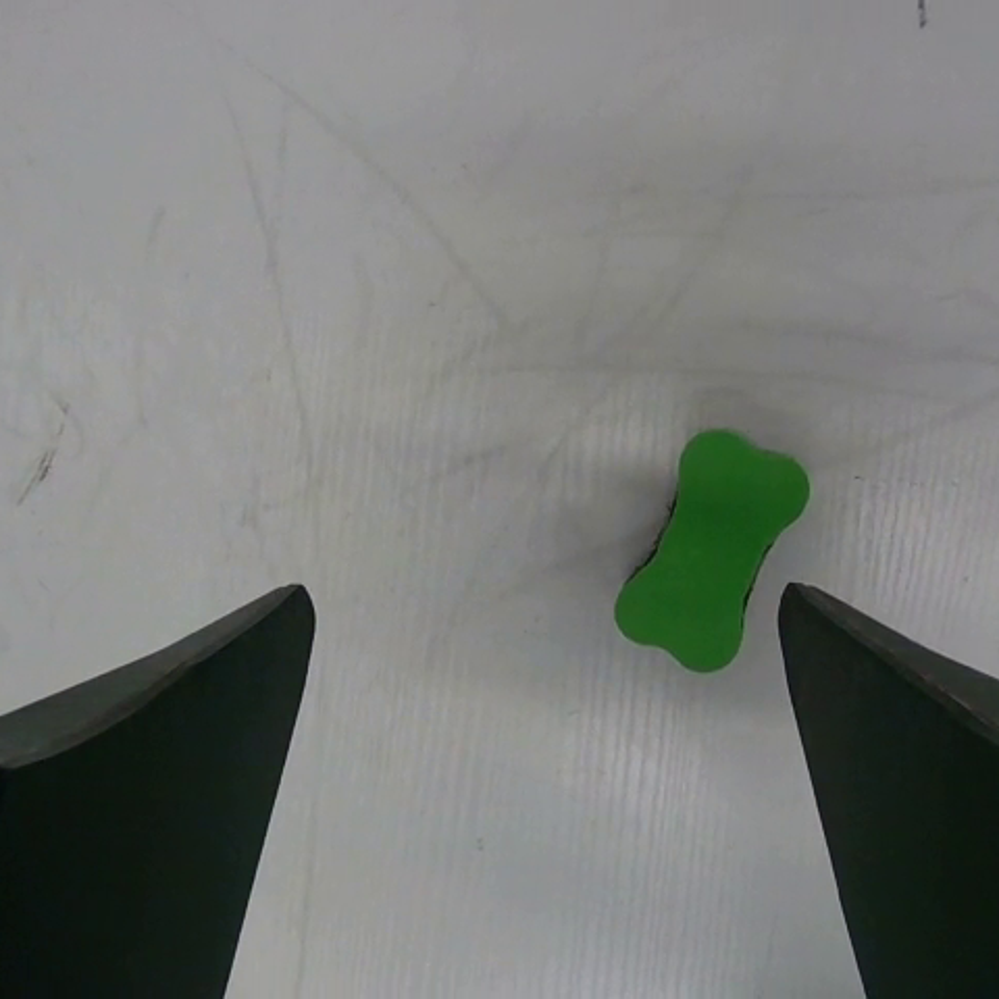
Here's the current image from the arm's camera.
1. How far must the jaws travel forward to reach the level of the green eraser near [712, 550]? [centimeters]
6.8 cm.
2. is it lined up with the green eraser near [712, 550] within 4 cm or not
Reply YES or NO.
NO.
